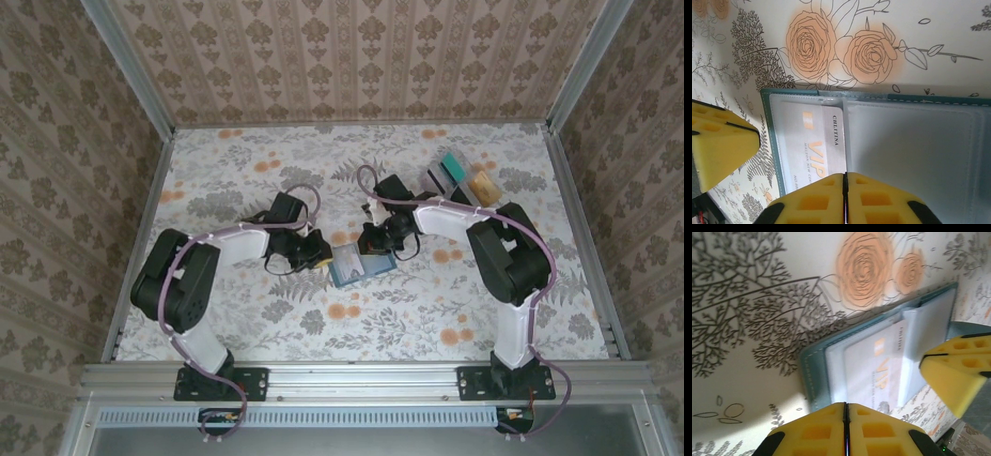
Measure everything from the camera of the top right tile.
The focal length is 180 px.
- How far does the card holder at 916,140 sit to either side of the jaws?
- Right 3.2 cm.
